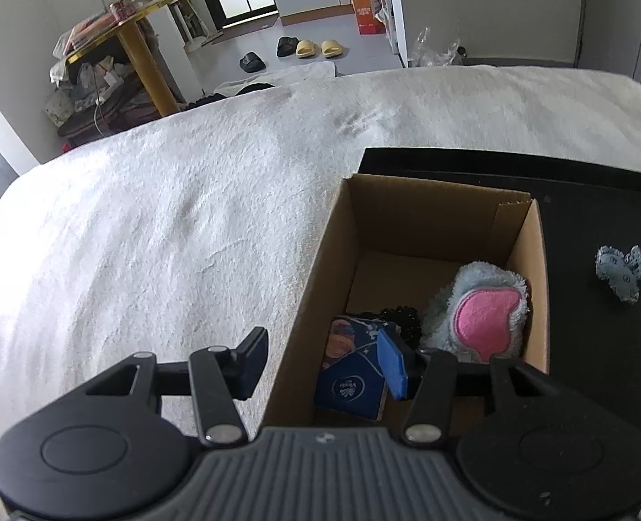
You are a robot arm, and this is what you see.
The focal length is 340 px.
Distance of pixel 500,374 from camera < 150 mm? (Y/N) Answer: Y
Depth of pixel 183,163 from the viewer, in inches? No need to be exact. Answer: 20 in, roughly.
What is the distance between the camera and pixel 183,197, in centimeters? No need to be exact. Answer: The depth is 46 cm.
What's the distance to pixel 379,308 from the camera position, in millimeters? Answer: It's about 278 mm away.
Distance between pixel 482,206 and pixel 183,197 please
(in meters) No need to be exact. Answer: Estimated: 0.40 m.
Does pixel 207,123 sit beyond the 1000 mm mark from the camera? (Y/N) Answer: N
